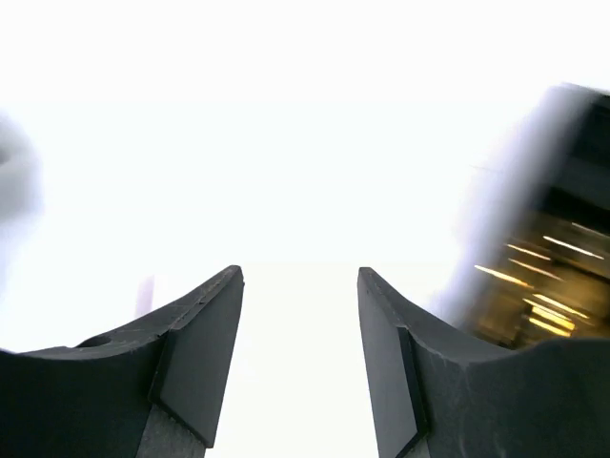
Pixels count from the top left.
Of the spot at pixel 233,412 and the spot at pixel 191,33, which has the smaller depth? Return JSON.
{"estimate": "spot at pixel 233,412"}
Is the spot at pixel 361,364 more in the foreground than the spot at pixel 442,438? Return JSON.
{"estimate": false}
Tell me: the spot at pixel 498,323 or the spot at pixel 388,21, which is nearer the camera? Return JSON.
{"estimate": "spot at pixel 498,323"}
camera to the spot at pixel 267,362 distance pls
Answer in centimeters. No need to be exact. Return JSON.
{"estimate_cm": 34}
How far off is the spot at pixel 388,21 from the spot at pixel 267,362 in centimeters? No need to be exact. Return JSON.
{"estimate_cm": 35}
